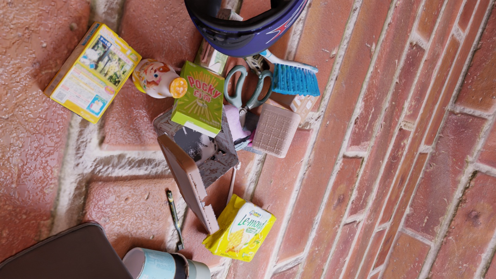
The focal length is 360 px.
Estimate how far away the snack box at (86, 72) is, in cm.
56.9
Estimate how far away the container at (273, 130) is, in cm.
86.2
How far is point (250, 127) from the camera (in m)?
0.915
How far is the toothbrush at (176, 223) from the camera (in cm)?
83.2
